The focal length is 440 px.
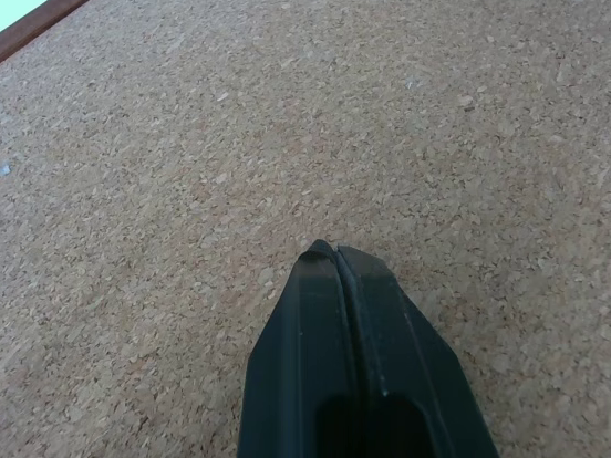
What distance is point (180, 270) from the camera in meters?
0.113

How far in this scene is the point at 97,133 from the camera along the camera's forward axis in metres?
0.147

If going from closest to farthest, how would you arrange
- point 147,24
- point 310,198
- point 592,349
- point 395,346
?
point 395,346 → point 592,349 → point 310,198 → point 147,24

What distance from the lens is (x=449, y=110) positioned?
0.419 ft

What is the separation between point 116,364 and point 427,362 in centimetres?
7.3

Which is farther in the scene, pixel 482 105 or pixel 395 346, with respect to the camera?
pixel 482 105

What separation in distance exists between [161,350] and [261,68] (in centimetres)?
10.0

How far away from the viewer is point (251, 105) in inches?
5.60

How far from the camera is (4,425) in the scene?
9.9cm

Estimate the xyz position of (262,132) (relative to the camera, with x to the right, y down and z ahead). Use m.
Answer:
(-0.013, -0.030, 0.135)

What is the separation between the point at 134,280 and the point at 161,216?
20mm

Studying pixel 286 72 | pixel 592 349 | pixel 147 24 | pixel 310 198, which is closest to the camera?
pixel 592 349

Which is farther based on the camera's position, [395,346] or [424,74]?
[424,74]

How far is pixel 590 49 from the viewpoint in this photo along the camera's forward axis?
0.132 metres

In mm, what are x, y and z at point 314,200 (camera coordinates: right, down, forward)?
(3, -7, 118)

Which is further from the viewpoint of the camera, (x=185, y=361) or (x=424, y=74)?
(x=424, y=74)

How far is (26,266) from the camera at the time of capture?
0.122 meters

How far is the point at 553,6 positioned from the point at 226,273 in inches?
5.46

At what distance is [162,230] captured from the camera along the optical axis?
12.1 cm

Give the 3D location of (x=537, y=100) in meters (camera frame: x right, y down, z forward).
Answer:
(0.066, -0.037, 0.125)

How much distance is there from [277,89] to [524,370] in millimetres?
107

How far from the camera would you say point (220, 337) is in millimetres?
102
